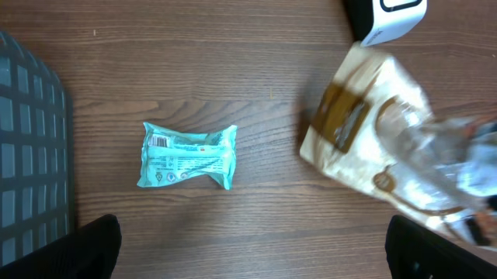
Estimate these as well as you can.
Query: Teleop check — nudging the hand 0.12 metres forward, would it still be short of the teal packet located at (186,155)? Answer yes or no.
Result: yes
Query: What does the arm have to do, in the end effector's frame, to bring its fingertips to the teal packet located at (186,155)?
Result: It's 80 millimetres to the left, 86 millimetres down and 208 millimetres forward.
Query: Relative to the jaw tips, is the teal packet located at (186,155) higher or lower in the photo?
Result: The teal packet located at (186,155) is higher in the photo.
